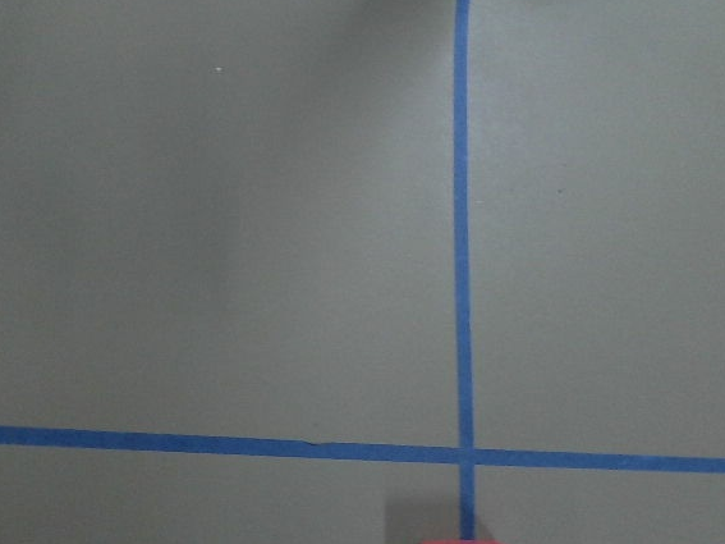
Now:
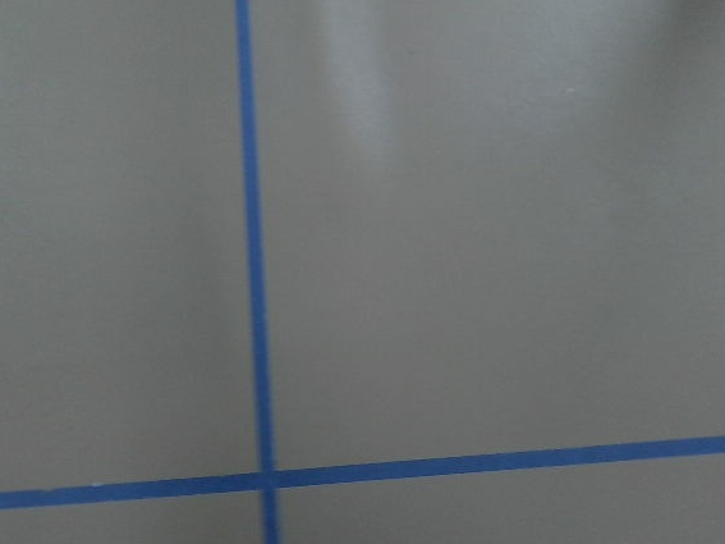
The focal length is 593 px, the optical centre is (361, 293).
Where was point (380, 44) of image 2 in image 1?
out of view
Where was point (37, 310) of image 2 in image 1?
out of view
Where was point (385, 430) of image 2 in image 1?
out of view
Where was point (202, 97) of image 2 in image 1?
out of view
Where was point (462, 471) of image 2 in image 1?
out of view
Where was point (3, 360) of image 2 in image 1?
out of view
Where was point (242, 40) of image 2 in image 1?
out of view
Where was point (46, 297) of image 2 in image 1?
out of view
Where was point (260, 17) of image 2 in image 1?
out of view
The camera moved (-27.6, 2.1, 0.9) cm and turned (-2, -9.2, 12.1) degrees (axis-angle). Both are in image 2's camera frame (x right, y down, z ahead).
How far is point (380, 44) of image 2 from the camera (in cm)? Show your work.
In image 1: out of view, so can't triangulate
Estimated depth ≈ 41.0 cm
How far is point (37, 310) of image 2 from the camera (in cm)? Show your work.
In image 1: out of view, so can't triangulate
Estimated depth ≈ 38.8 cm
